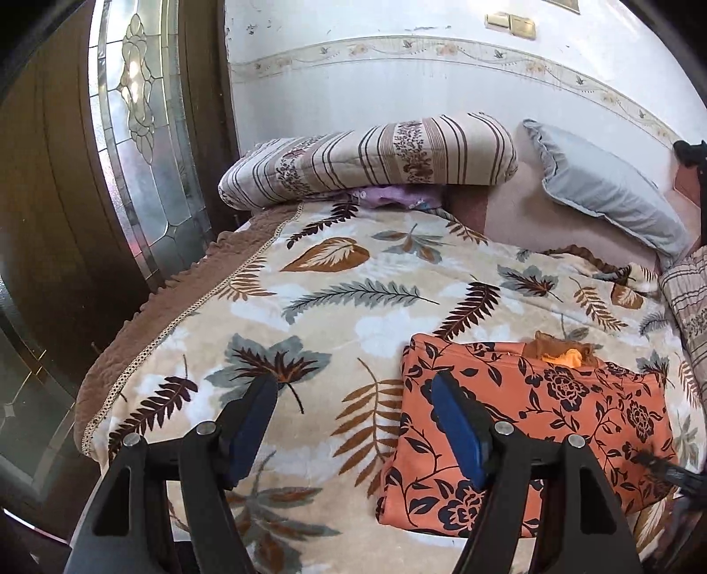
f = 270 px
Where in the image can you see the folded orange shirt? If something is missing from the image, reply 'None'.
column 553, row 420
